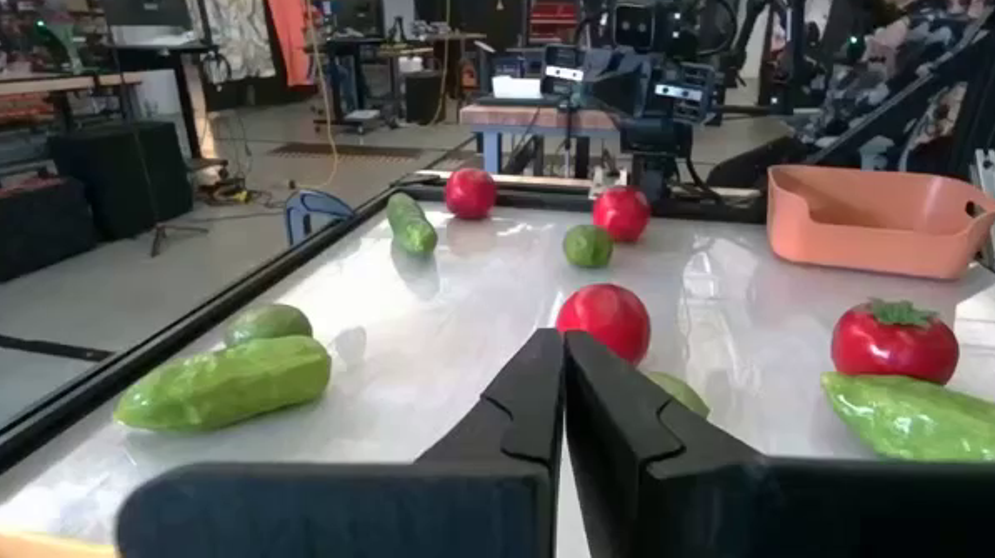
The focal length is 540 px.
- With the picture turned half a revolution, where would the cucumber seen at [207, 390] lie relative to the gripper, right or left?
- Right.
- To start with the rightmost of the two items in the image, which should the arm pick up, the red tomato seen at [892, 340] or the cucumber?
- The red tomato.
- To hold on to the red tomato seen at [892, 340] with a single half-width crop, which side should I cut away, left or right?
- Left.
